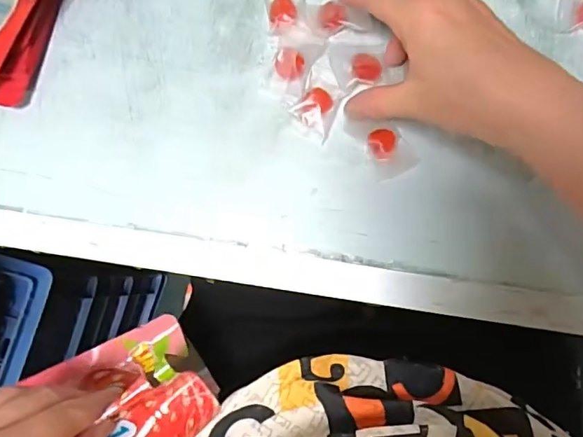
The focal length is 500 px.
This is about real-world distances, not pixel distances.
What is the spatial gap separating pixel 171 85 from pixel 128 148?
2.15 inches

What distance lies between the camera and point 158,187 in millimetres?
356

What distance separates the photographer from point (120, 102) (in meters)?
0.365

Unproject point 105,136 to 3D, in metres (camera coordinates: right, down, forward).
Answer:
(-0.131, -0.058, 0.363)

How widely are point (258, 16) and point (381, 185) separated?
0.494 feet

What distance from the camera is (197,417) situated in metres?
0.319

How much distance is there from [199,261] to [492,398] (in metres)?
0.205

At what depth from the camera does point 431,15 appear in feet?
0.878

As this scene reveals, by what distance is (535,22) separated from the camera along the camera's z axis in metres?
0.351

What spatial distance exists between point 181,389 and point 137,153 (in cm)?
16.4

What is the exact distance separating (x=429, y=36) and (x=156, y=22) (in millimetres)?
205

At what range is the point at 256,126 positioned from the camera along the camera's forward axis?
1.165ft

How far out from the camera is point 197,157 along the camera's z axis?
0.356m

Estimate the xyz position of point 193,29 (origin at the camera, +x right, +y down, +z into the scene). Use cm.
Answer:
(-7.1, -13.7, 36.8)

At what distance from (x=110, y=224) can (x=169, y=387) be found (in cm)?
11.9

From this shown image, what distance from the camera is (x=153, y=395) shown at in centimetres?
32.4

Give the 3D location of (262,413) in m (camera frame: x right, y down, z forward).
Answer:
(-0.018, 0.121, 0.313)

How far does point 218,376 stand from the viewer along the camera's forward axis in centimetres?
38.4
